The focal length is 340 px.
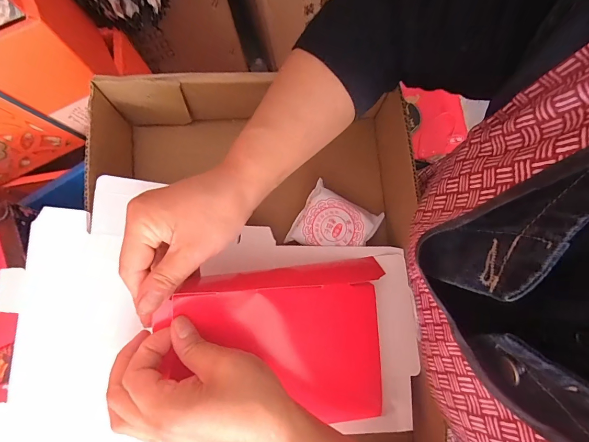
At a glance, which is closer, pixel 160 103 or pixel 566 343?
pixel 566 343

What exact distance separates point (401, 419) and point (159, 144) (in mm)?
420

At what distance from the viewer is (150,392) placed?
8.06 inches

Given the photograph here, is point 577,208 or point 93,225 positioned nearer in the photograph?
point 577,208

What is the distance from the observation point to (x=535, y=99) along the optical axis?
0.181 metres

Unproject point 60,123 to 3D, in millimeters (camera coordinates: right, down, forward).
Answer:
(-305, -126, 473)

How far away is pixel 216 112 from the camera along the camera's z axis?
1.329 ft

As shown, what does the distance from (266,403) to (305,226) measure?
0.204 m

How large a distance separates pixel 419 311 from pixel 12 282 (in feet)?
1.017

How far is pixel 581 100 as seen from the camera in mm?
150

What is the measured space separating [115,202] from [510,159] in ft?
1.026

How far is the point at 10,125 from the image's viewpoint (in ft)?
1.452

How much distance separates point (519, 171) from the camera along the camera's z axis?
0.177 metres

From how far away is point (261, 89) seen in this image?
366 millimetres

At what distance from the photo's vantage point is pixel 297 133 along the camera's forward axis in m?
0.261

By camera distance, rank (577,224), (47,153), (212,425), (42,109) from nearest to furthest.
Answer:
(577,224)
(212,425)
(42,109)
(47,153)

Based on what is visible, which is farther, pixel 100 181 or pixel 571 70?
pixel 100 181

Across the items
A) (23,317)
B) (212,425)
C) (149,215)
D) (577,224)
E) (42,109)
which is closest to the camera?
(577,224)

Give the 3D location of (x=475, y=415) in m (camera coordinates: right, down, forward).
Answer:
(0.114, 0.122, 0.198)

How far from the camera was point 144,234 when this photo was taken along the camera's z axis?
0.234 metres

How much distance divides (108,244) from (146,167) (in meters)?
0.167

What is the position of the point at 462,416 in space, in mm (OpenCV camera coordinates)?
(111, 129, 209)

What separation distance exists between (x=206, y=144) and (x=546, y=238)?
0.391 m
